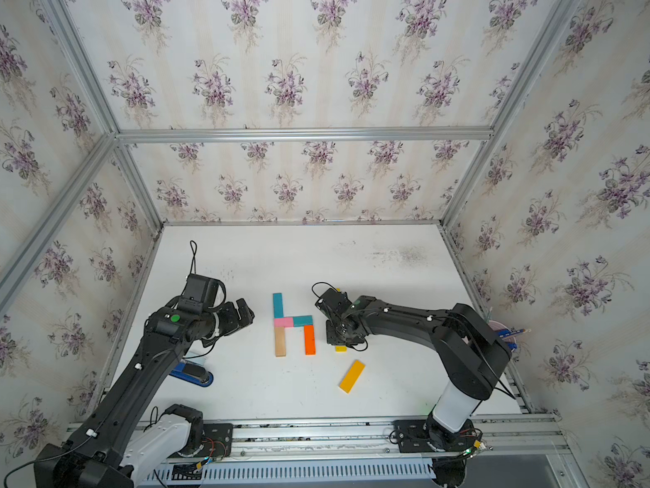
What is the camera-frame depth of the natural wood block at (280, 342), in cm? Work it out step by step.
Opposite edges: (280, 326), (280, 357)
Real size ≈ 9.1 cm
Apparent size = 357 - 326 = 31 px
Focal length ≈ 300 px
Distance = focal length · real size / apparent size = 300 · 9.1 / 31 = 88.1 cm
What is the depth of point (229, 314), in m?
0.69
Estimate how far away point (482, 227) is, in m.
1.07
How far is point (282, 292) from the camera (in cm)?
102.1
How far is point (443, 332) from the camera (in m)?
0.48
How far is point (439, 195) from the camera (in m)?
1.19
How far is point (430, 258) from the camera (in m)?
1.13
